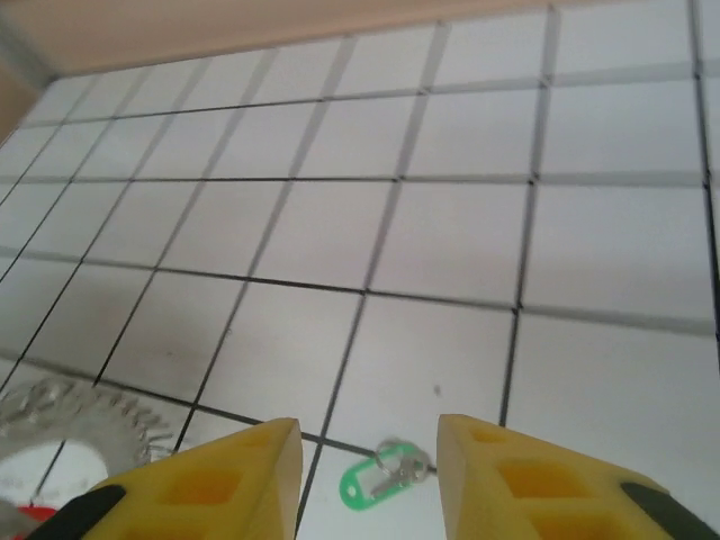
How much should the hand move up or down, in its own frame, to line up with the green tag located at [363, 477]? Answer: Go 13.8 centimetres down.
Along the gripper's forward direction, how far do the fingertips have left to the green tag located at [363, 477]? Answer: Something like 10.2 centimetres.
